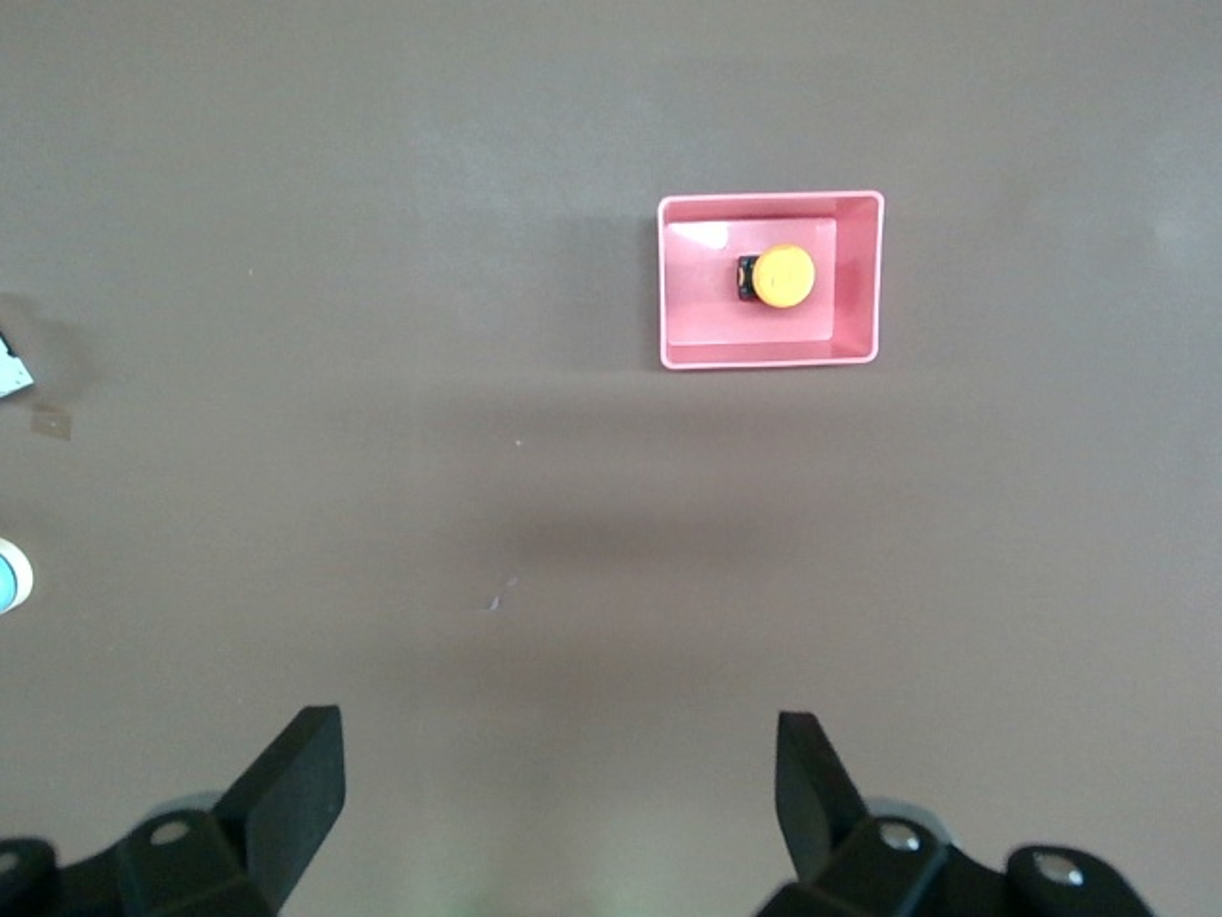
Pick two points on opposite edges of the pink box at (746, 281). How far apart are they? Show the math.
Real span ≈ 15.3 cm
Edges: (660, 283), (879, 278)
Span in pixels = √((879 - 660)² + (283 - 278)²) = 219 px
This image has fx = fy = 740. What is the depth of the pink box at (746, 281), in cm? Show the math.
Depth = focal length × real span / span in pixels = 740 × 15.3 / 219 = 51.7 cm
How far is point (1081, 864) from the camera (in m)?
0.10
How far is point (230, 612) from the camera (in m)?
0.59
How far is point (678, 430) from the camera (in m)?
0.57
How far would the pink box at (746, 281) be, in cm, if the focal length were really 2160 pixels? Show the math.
Depth = focal length × real span / span in pixels = 2160 × 15.3 / 219 = 150.9 cm
